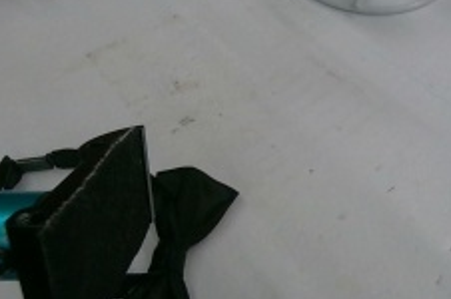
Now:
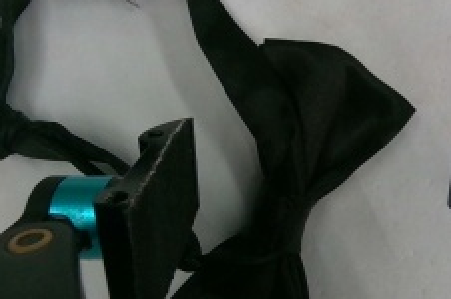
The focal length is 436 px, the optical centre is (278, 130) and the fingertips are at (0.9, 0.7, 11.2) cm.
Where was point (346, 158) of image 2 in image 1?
[203, 221]
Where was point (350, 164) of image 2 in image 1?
[206, 225]
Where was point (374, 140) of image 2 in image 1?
[217, 210]
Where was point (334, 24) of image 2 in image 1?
[195, 163]
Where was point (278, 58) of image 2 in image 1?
[163, 178]
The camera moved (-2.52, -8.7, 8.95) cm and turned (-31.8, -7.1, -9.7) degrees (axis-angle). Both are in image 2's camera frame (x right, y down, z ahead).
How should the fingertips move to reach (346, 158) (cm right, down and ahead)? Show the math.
In image 1: (203, 221)
Lens distortion: small
Corrected for the turn = (203, 221) rotated by (31.8, 7.1, 9.7) degrees = (263, -38)
Parallax in y = -38 - 158 = -196 px
Pixels from centre = -38 - 130 = -168 px
Depth = (focal length * move down - pixels from centre * move ahead) / parallax = (436 * (-8.7) - (-168) * 8.95) / (-196) = (-3793.2 - (-1503.6)) / (-196) = -2289.6 / (-196) = 11.7 cm
Right of the camera = (x - centre x) * depth / focal length = (346 - 278) * 11.7 / 436 = 1.8 cm
Down from the camera = (y - centre y) * depth / focal length = (158 - 130) * 11.7 / 436 = 0.8 cm
Offset = (right, down, depth) - fingertips = (1.8, 0.8, 11.7) - (0.9, 0.7, 11.2) = (0.9, 0.1, 0.5) cm
Would closing now pinch that exact spot? yes
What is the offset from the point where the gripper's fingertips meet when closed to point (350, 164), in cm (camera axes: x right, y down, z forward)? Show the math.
In image 1: (206, 225)
Lens distortion: small
Corrected for the turn = (206, 225) rotated by (31.8, 7.1, 9.7) degrees = (266, -33)
Parallax in y = -33 - 164 = -197 px
Pixels from centre = -33 - 130 = -163 px
Depth = (focal length * move down - pixels from centre * move ahead) / parallax = (436 * (-8.7) - (-163) * 8.95) / (-197) = (-3793.2 - (-1458.85)) / (-197) = -2334.35 / (-197) = 11.8 cm
Right of the camera = (x - centre x) * depth / focal length = (350 - 278) * 11.8 / 436 = 1.9 cm
Down from the camera = (y - centre y) * depth / focal length = (164 - 130) * 11.8 / 436 = 0.9 cm
Offset = (right, down, depth) - fingertips = (1.9, 0.9, 11.8) - (0.9, 0.7, 11.2) = (1.0, 0.2, 0.6) cm
Would closing now pinch that exact spot? yes
